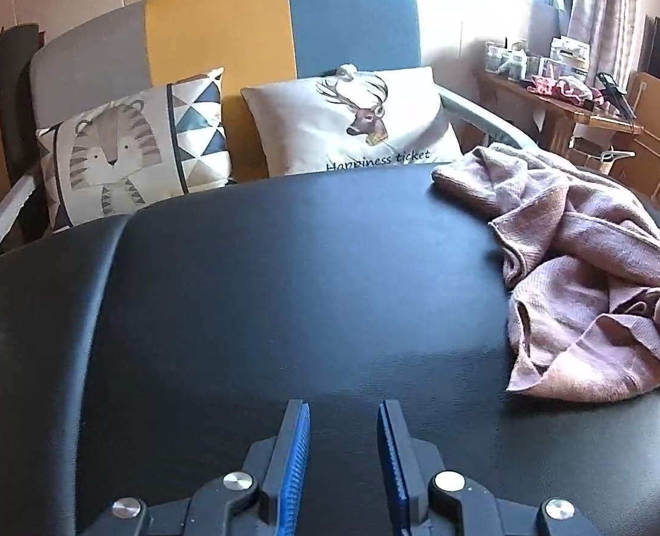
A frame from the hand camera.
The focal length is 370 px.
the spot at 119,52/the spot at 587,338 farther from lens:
spot at 119,52
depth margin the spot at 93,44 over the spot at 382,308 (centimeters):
37
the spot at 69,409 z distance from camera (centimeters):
24
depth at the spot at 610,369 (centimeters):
23
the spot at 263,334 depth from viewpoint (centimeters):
30
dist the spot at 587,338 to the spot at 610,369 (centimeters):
4
